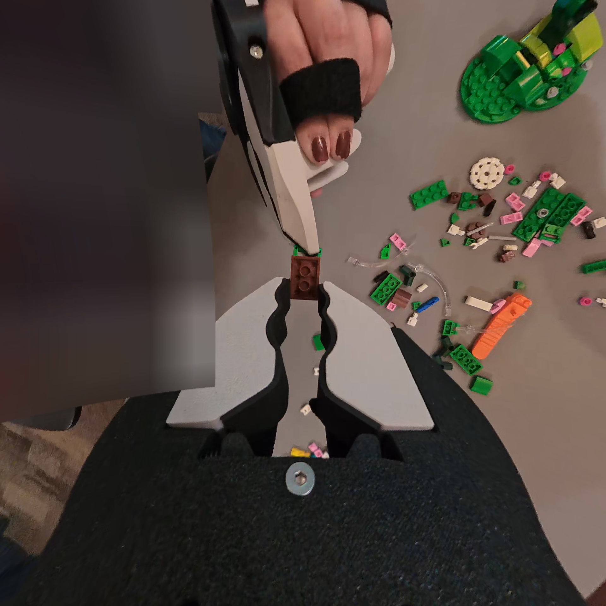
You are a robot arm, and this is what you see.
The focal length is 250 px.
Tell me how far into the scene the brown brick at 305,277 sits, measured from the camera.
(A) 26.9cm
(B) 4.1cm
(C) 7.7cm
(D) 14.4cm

D

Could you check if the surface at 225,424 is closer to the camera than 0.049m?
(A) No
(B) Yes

A

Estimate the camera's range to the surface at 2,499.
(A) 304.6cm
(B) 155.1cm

B

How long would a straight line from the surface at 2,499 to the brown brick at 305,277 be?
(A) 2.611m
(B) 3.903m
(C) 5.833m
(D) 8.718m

A

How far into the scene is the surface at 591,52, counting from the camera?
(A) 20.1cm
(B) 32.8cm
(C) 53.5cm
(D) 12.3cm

A

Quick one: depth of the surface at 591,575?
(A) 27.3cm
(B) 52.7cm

A

